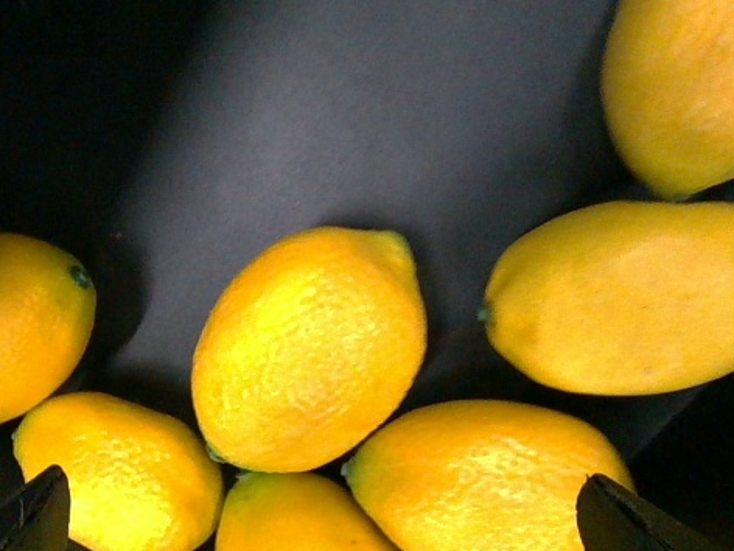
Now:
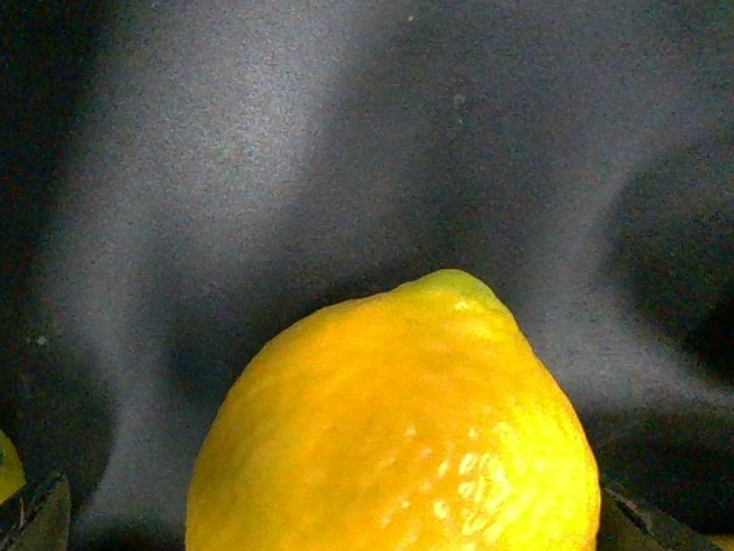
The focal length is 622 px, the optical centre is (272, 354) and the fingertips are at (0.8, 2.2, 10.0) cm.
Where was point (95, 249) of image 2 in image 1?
[160, 188]
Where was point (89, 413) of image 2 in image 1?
[138, 283]
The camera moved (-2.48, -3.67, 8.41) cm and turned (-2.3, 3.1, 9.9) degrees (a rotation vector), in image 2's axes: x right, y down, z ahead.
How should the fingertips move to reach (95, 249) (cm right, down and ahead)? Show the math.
Match in image 1: (160, 188)
Lens distortion: small
Without the rotation = (160, 188) rotated by (2.3, -3.1, -9.9) degrees = (94, 184)
Shift in y = 184 − 249 = -65 px
Pixels from centre = 184 − 354 = -170 px
Depth = (focal length × move down − pixels from centre × move ahead) / shift = (622 × (-3.67) − (-170) × 8.41) / (-65) = (-2282.74 − (-1429.7)) / (-65) = -853.04 / (-65) = 13.1 cm
Right of the camera = (x − centre x) × depth / focal length = (95 − 272) × 13.1 / 622 = -3.7 cm
Down from the camera = (y − centre y) × depth / focal length = (249 − 354) × 13.1 / 622 = -2.2 cm
Offset = (right, down, depth) − fingertips = (-3.7, -2.2, 13.1) − (0.8, 2.2, 10.0) = (-4.5, -4.4, 3.1) cm
Between the fingers? no
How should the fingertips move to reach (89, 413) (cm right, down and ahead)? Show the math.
Match in image 1: (138, 283)
Lens distortion: small
Without the rotation = (138, 283) rotated by (2.3, -3.1, -9.9) degrees = (89, 284)
Shift in y = 284 − 413 = -129 px
Pixels from centre = 284 − 354 = -70 px
Depth = (focal length × move down − pixels from centre × move ahead) / shift = (622 × (-3.67) − (-70) × 8.41) / (-129) = (-2282.74 − (-588.7)) / (-129) = -1694.04 / (-129) = 13.1 cm
Right of the camera = (x − centre x) × depth / focal length = (89 − 272) × 13.1 / 622 = -3.9 cm
Down from the camera = (y − centre y) × depth / focal length = (413 − 354) × 13.1 / 622 = 1.2 cm
Offset = (right, down, depth) − fingertips = (-3.9, 1.2, 13.1) − (0.8, 2.2, 10.0) = (-4.7, -1.0, 3.1) cm
Between the fingers? no
